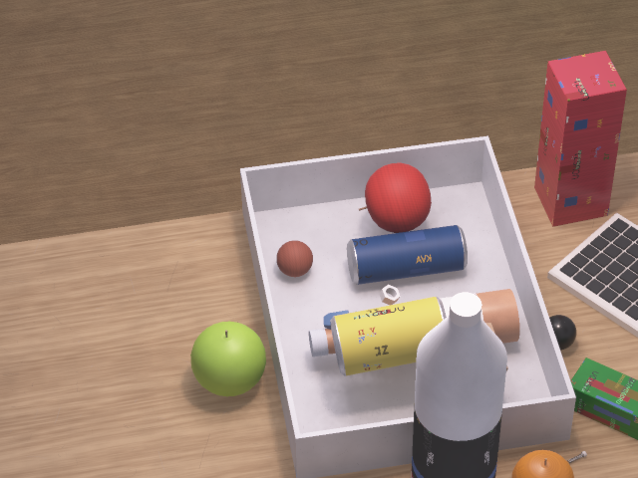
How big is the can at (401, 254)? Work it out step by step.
True size: about 13.7 cm
Edge pixels: (348, 262), (466, 246)
Size in pixels = sqrt((466 - 348)^2 + (262 - 246)^2) = 119 px
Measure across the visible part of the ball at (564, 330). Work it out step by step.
True size: about 3.4 cm
Edge pixels: (560, 315), (569, 344)
Size in pixels = sqrt((569 - 560)^2 + (344 - 315)^2) = 30 px
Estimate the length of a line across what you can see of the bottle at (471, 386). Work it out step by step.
True size: about 8.5 cm
Edge pixels: (416, 384), (503, 388)
Size in pixels = sqrt((503 - 416)^2 + (388 - 384)^2) = 87 px
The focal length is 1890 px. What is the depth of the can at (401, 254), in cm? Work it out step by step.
Distance = focal length * true size / size in pixels = 1890 * 13.7 / 119 = 217.6 cm
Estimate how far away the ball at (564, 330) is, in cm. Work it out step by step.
Distance = focal length * true size / size in pixels = 1890 * 3.4 / 30 = 214.2 cm
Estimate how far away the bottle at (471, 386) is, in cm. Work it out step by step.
Distance = focal length * true size / size in pixels = 1890 * 8.5 / 87 = 184.7 cm
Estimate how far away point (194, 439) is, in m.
2.056
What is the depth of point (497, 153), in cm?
331.9
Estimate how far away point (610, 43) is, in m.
3.511
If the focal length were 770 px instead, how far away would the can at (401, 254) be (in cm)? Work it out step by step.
Distance = focal length * true size / size in pixels = 770 * 13.7 / 119 = 88.6 cm
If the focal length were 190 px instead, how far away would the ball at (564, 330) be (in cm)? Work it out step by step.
Distance = focal length * true size / size in pixels = 190 * 3.4 / 30 = 21.5 cm
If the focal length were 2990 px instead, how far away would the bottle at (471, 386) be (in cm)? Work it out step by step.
Distance = focal length * true size / size in pixels = 2990 * 8.5 / 87 = 292.1 cm
